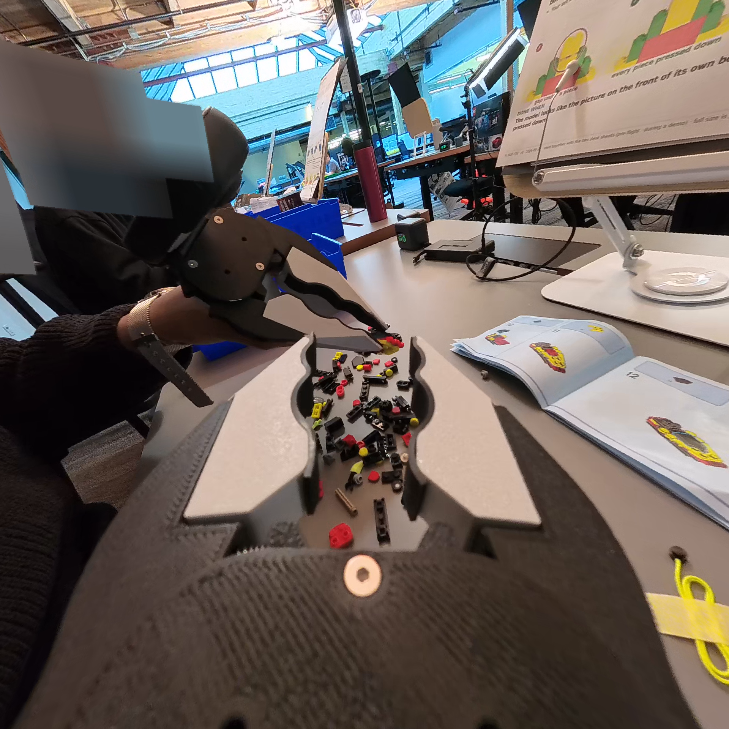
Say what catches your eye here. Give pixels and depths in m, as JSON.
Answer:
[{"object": "booklet", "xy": [577, 352], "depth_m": 0.265}, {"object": "tilted instruction board", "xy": [631, 79], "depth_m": 0.243}, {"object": "model", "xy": [390, 343], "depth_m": 0.262}]

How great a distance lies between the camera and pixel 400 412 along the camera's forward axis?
290 mm

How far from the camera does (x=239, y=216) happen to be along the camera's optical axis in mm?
221

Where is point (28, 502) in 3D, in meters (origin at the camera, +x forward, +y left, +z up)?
(0.207, 0.228, -0.094)

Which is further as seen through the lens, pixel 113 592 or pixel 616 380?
pixel 616 380

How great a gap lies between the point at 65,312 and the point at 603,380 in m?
1.26

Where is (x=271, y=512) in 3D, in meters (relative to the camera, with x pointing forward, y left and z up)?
(0.065, 0.020, -0.031)

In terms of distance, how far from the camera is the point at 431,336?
1.280ft

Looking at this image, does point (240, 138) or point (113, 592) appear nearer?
point (113, 592)

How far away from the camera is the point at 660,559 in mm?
155

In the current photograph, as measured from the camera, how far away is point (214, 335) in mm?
254

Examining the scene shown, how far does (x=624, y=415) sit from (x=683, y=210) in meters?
2.11

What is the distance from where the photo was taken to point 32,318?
28.07 inches

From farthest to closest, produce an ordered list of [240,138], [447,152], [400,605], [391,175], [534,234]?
[391,175] → [447,152] → [534,234] → [240,138] → [400,605]

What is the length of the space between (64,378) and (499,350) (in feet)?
1.25

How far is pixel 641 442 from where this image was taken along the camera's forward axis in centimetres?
20.3

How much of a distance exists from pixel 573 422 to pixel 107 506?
1.389 feet

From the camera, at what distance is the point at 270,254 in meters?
0.23
